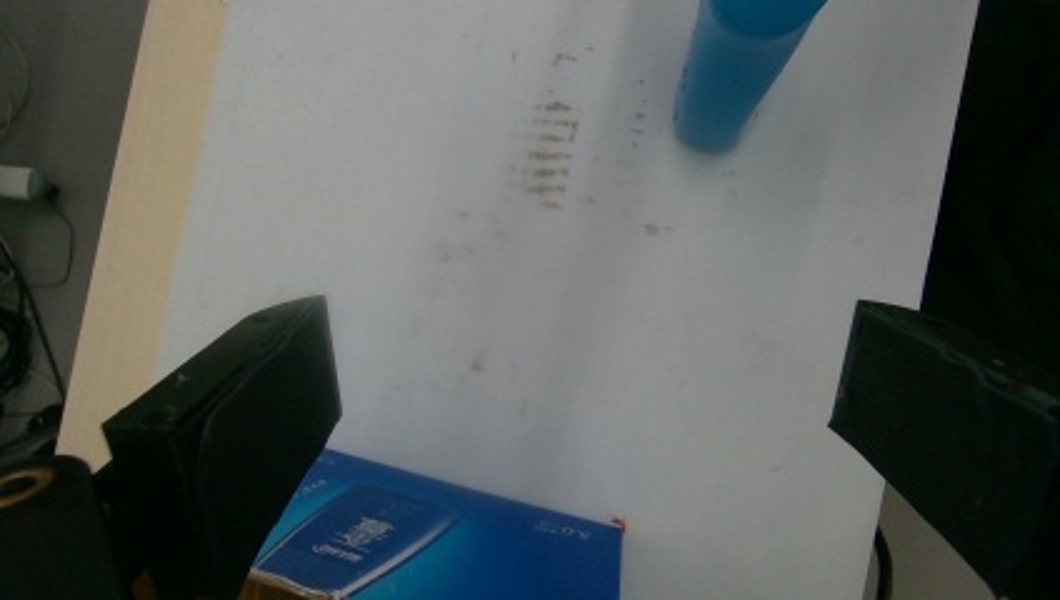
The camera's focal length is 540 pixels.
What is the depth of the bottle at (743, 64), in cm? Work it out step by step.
Real span ≈ 4.2 cm
Endpoints: (693, 33), (771, 82)
Span in the image = sqrt((771 - 693)^2 + (82 - 33)^2) = 92 px
Depth = focal length * real span / span in the image = 540 * 4.2 / 92 = 24.7 cm
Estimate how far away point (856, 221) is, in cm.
32.4
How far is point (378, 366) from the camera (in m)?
0.371
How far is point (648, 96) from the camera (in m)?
0.348
